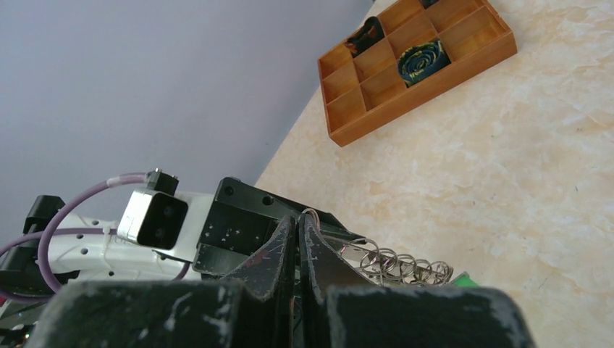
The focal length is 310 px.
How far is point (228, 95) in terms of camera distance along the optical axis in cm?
73.7

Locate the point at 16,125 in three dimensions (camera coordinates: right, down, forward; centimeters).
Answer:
(-51.3, -9.0, 54.5)

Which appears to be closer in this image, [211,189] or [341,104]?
[341,104]

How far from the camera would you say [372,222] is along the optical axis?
0.546 m

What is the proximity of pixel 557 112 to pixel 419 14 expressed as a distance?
0.320 metres

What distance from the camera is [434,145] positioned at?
1.749 ft

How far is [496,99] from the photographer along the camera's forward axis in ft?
1.628

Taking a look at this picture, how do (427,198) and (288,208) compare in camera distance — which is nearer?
(288,208)

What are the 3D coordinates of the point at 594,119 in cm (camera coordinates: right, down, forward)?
(37.3, -7.4, 40.1)

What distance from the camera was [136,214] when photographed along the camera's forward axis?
23.0cm

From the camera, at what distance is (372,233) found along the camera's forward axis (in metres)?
0.538

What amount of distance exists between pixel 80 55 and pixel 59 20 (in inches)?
2.27

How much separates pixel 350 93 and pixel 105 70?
47.9 centimetres

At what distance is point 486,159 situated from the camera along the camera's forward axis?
0.467 meters

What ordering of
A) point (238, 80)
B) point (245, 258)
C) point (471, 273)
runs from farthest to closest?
point (238, 80), point (471, 273), point (245, 258)

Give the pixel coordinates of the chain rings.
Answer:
(394,264)

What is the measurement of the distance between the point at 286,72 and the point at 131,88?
358 millimetres

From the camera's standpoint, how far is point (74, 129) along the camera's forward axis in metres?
0.595
